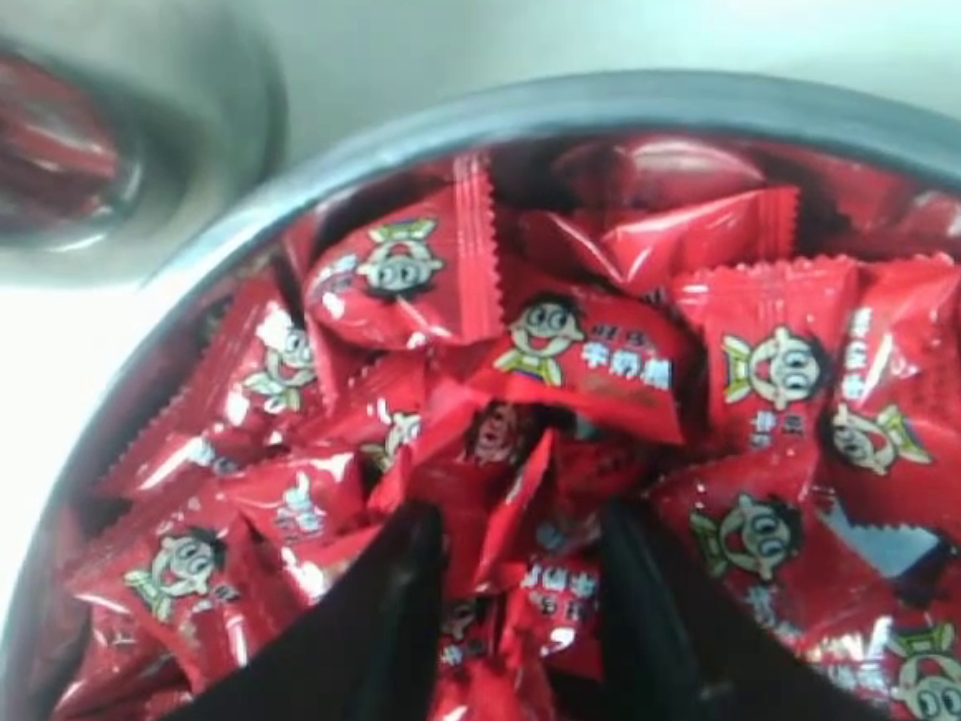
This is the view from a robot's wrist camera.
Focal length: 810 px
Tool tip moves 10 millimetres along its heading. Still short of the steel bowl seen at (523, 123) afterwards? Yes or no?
yes

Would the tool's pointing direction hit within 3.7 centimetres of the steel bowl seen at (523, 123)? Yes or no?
no

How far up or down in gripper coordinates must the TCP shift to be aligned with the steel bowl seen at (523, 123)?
59 millimetres up

